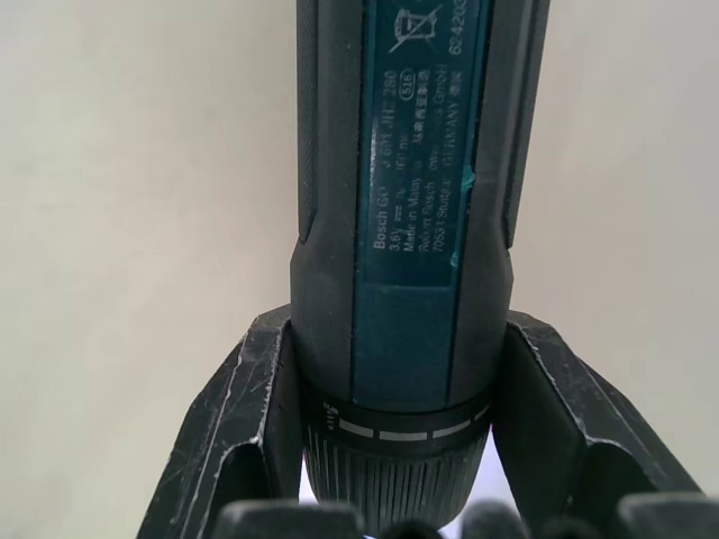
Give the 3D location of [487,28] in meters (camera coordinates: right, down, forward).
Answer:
(0.017, -0.031, 0.057)

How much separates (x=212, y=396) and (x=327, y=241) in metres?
0.028

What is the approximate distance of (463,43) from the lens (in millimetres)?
57

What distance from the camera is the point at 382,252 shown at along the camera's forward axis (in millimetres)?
63

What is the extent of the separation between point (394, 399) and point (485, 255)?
0.089 feet

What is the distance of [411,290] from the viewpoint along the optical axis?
0.212ft

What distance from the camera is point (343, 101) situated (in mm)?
60

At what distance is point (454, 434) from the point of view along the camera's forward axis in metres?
0.075

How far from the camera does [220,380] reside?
0.067 metres

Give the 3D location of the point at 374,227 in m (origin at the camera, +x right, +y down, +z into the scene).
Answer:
(0.003, -0.005, 0.063)

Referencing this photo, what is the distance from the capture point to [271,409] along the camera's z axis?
62 mm

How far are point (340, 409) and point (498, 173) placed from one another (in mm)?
45

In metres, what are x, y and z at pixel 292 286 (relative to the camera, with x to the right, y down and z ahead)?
(-0.011, 0.004, 0.075)

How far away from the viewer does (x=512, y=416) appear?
7.6cm

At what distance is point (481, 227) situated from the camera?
0.063 m
